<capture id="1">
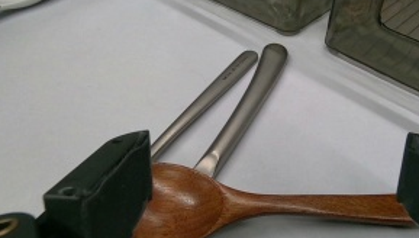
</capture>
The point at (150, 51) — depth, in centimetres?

approximately 24.1 cm

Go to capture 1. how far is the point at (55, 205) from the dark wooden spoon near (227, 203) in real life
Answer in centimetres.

approximately 7.8 cm

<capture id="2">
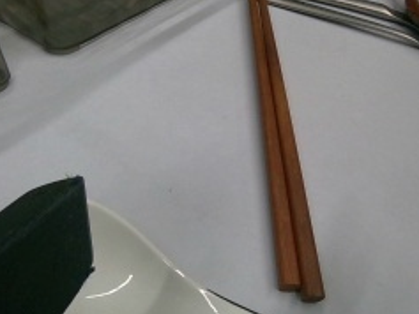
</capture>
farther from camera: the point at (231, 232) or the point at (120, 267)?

the point at (231, 232)

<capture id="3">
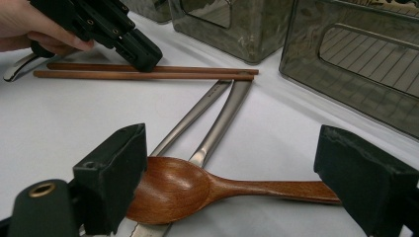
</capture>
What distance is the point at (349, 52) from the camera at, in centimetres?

approximately 23.3 cm

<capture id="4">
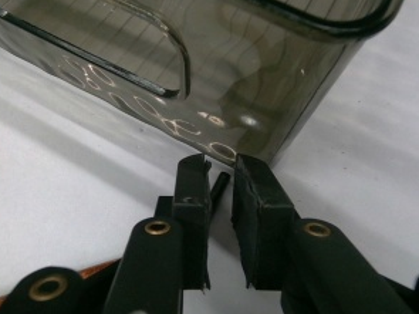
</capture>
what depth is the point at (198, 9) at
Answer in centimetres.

approximately 6.1 cm

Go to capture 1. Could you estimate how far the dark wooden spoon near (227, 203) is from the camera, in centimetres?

approximately 13.1 cm

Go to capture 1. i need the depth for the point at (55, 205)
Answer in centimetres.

approximately 6.4 cm

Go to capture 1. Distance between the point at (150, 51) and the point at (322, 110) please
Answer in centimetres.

approximately 13.4 cm

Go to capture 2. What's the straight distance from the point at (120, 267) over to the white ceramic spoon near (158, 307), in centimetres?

approximately 1.8 cm

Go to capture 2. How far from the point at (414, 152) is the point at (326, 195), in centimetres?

approximately 6.2 cm

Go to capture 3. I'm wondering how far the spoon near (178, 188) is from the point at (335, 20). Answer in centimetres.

approximately 15.8 cm

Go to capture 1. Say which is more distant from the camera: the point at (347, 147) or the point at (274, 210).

the point at (347, 147)

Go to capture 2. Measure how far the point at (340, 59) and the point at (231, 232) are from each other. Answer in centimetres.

approximately 14.7 cm

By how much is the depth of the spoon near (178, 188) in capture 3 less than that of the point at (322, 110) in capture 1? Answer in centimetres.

5.2 cm

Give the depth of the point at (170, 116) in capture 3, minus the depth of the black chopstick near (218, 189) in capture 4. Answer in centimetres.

7.3 cm

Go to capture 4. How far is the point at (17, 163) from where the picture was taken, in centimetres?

approximately 11.8 cm

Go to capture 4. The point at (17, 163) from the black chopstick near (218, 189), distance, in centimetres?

approximately 8.0 cm

